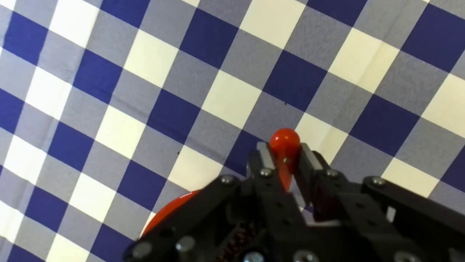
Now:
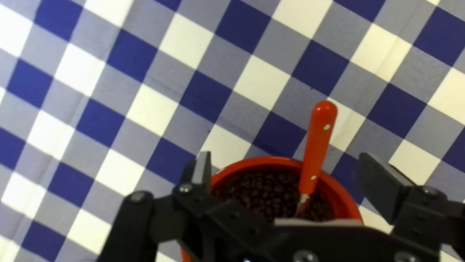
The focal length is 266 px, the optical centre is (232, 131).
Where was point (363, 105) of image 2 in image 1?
[344, 120]
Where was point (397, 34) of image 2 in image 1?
[382, 39]
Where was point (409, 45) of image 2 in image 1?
[397, 50]
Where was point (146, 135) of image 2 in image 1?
[115, 158]
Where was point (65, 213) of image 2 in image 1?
[43, 238]
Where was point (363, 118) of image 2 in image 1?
[345, 134]
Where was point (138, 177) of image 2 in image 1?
[110, 201]
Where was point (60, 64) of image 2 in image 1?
[30, 88]
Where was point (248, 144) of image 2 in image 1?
[220, 165]
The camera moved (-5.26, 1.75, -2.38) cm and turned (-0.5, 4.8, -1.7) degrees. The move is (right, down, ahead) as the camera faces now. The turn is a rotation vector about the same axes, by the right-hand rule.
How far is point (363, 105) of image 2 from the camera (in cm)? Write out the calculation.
In image 1: (344, 120)
Lens distortion: small
Without the rotation = (344, 120) rotated by (0.5, -4.8, 1.7) degrees = (319, 121)
Shift in x = 319 - 363 = -44 px
Pixels from centre = 319 - 232 = 87 px
Depth = (focal length * move right - pixels from centre * move ahead) / shift = (266 * (-5.26) - 87 * (-2.38)) / (-44) = (-1399.16 - (-207.06)) / (-44) = -1192.1 / (-44) = 27.1 cm
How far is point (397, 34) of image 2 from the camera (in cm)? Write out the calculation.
In image 1: (382, 39)
Lens distortion: small
Without the rotation = (382, 39) rotated by (0.5, -4.8, 1.7) degrees = (357, 44)
Shift in x = 357 - 397 = -40 px
Pixels from centre = 357 - 232 = 125 px
Depth = (focal length * move right - pixels from centre * move ahead) / shift = (266 * (-5.26) - 125 * (-2.38)) / (-40) = (-1399.16 - (-297.5)) / (-40) = -1101.66 / (-40) = 27.5 cm
